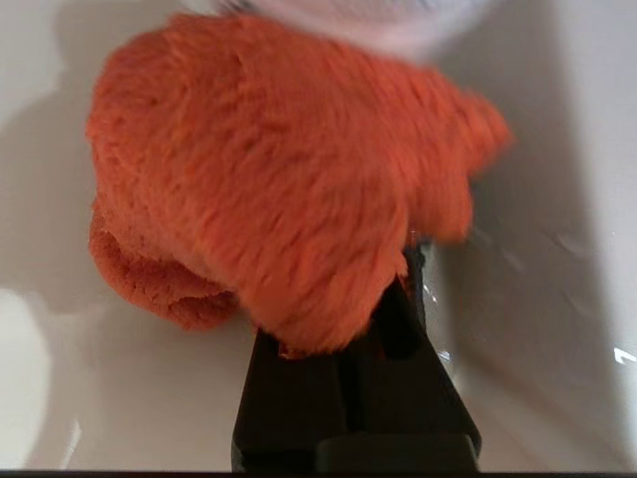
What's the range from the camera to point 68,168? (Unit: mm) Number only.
136
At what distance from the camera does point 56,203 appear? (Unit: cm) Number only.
13.6
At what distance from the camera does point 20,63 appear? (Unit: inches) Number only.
5.2
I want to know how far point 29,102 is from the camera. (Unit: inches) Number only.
5.2
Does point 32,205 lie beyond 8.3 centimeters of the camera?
Yes
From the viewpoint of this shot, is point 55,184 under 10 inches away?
Yes
